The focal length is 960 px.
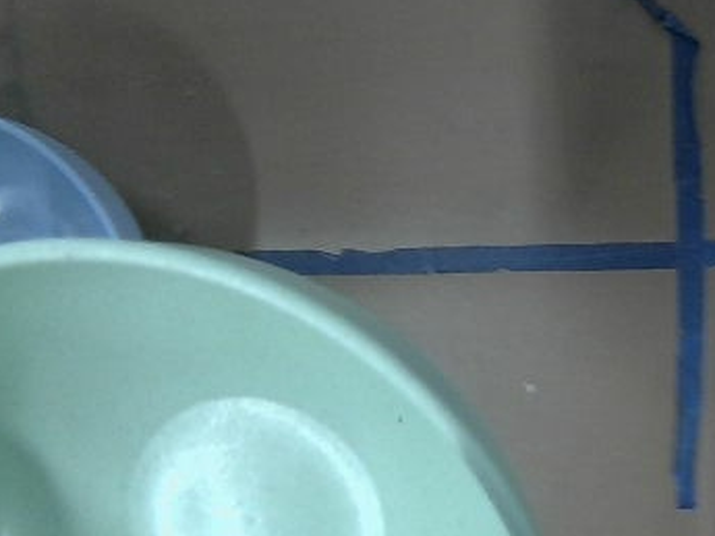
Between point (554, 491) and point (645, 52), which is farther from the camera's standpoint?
point (554, 491)

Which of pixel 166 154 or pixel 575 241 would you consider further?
pixel 166 154

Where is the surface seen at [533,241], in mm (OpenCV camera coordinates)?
(65, -10, 352)

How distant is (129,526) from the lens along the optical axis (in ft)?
0.660

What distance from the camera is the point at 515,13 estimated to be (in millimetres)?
337

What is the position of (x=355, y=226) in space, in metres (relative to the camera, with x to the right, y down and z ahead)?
(0.000, -0.016, 0.368)

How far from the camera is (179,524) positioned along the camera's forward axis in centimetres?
20.1

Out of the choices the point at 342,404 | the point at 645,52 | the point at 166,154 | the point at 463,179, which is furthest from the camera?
the point at 166,154

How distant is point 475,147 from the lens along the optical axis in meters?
0.350

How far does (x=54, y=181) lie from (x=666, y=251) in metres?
0.228

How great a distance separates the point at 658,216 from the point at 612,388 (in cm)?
6.8

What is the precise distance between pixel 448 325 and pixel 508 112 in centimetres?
8.4

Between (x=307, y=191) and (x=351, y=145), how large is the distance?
25 millimetres

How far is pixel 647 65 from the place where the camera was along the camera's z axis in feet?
1.079

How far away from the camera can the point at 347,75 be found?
357 millimetres

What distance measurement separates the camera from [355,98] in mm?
358

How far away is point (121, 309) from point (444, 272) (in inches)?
8.10

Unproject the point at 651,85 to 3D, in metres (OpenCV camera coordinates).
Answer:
(0.103, -0.065, 0.330)

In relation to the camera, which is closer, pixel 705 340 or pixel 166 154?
pixel 705 340

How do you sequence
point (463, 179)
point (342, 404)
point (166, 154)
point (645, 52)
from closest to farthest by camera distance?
point (342, 404) → point (645, 52) → point (463, 179) → point (166, 154)

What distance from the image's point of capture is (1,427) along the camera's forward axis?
187mm

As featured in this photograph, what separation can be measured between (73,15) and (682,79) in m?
0.227

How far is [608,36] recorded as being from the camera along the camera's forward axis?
0.331 meters
